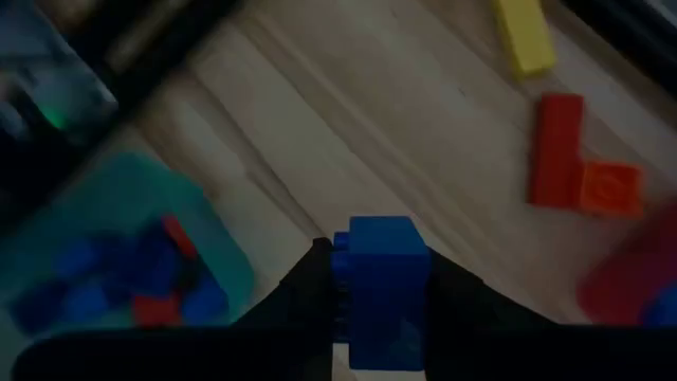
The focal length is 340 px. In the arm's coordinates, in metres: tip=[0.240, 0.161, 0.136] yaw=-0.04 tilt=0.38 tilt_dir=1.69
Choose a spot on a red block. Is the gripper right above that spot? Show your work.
Red block: at (557, 164)
Spot straight below the gripper: (372, 253)
Offset right in the image: about 0.126 m
Offset up in the image: about 0.042 m
Image right, in the arm's axes = (cos(yaw), sin(yaw)) = (cos(-0.04), sin(-0.04)) = (0.999, -0.040)
Image up, in the arm's axes = (-sin(yaw), cos(yaw)) = (0.040, 0.999)
Move = offset right * image right + offset up * image up = 0.126 * (0.999, -0.040) + 0.042 * (0.040, 0.999) = (0.128, 0.037) m
New position = tip + move = (0.240, 0.161) + (0.128, 0.037) = (0.368, 0.198) m
Distance to move = sqrt(0.128^2 + 0.037^2) = 0.133 m
Lined up (within 0.02 m)? 0.133 >= 0.02, so no
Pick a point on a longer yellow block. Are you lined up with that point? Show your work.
Longer yellow block: at (523, 25)
Spot straight below the gripper: (372, 253)
Offset right in the image: about 0.107 m
Offset up in the image: about 0.138 m
Image right, in the arm's axes = (cos(yaw), sin(yaw)) = (cos(-0.04), sin(-0.04)) = (0.999, -0.040)
Image up, in the arm's axes = (-sin(yaw), cos(yaw)) = (0.040, 0.999)
Move = offset right * image right + offset up * image up = 0.107 * (0.999, -0.040) + 0.138 * (0.040, 0.999) = (0.112, 0.134) m
New position = tip + move = (0.240, 0.161) + (0.112, 0.134) = (0.352, 0.295) m
Distance to move = sqrt(0.112^2 + 0.134^2) = 0.175 m
Lined up (within 0.02 m)? 0.175 >= 0.02, so no
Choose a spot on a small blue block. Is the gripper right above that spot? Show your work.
Small blue block: at (205, 301)
Spot straight below the gripper: (372, 253)
Offset right in the image: about -0.105 m
Offset up in the image: about -0.047 m
Image right, in the arm's axes = (cos(yaw), sin(yaw)) = (cos(-0.04), sin(-0.04)) = (0.999, -0.040)
Image up, in the arm's axes = (-sin(yaw), cos(yaw)) = (0.040, 0.999)
Move = offset right * image right + offset up * image up = -0.105 * (0.999, -0.040) + (-0.047) * (0.040, 0.999) = (-0.107, -0.043) m
New position = tip + move = (0.240, 0.161) + (-0.107, -0.043) = (0.133, 0.118) m
Distance to move = sqrt((-0.107)^2 + (-0.043)^2) = 0.115 m
Lined up (within 0.02 m)? 0.115 >= 0.02, so no
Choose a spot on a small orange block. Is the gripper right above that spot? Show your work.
Small orange block: at (611, 179)
Spot straight below the gripper: (372, 253)
Offset right in the image: about 0.157 m
Offset up in the image: about 0.031 m
Image right, in the arm's axes = (cos(yaw), sin(yaw)) = (cos(-0.04), sin(-0.04)) = (0.999, -0.040)
Image up, in the arm's axes = (-sin(yaw), cos(yaw)) = (0.040, 0.999)
Move = offset right * image right + offset up * image up = 0.157 * (0.999, -0.040) + 0.031 * (0.040, 0.999) = (0.158, 0.025) m
New position = tip + move = (0.240, 0.161) + (0.158, 0.025) = (0.398, 0.186) m
Distance to move = sqrt(0.158^2 + 0.025^2) = 0.160 m
Lined up (within 0.02 m)? 0.160 >= 0.02, so no
